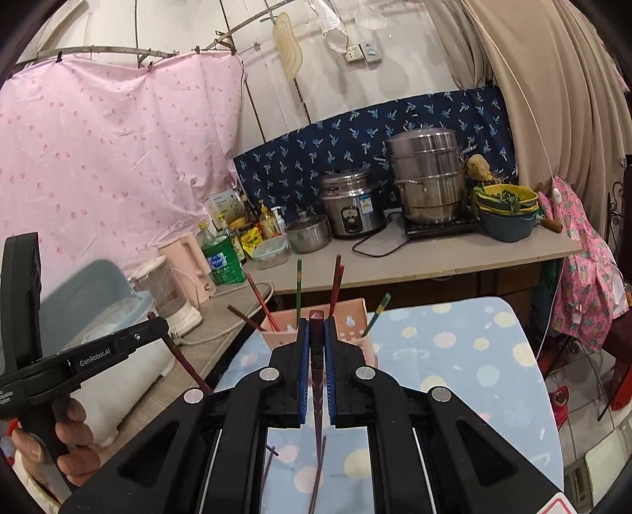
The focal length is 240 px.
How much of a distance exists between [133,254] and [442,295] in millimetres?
1083

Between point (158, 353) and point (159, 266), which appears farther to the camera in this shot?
point (159, 266)

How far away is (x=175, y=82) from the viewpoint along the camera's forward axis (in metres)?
0.783

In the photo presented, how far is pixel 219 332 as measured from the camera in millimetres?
609

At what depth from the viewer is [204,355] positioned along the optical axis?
1.729ft

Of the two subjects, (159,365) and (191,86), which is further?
(191,86)

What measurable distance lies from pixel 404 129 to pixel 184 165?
3.399 feet

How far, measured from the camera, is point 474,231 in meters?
0.743

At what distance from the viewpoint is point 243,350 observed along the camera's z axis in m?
0.613

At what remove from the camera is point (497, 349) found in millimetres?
359

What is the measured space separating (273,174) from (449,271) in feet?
3.338

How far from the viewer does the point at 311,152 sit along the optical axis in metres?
1.132

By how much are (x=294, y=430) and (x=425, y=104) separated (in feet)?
4.120

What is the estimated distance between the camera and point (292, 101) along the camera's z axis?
3.640 feet

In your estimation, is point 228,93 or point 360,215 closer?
point 360,215

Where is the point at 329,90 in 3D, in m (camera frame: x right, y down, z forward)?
(0.060, -0.912, 1.041)

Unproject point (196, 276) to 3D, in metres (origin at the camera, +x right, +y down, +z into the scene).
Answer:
(-0.421, 0.039, 0.781)

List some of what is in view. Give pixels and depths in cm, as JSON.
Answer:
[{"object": "blue dotted cloth", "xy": [474, 356], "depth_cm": 37.2}]
